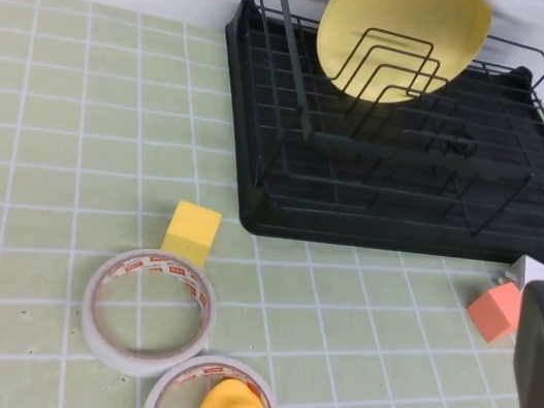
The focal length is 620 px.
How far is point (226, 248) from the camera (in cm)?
52.8
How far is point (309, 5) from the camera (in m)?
0.743
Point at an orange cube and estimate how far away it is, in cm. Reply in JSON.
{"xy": [493, 312], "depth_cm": 56.3}
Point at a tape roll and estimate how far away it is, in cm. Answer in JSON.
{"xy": [136, 364], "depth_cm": 42.1}
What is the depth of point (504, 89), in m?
0.864
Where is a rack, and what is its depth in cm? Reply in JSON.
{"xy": [343, 160], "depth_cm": 63.3}
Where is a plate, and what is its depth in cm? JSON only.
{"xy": [409, 14], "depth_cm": 65.1}
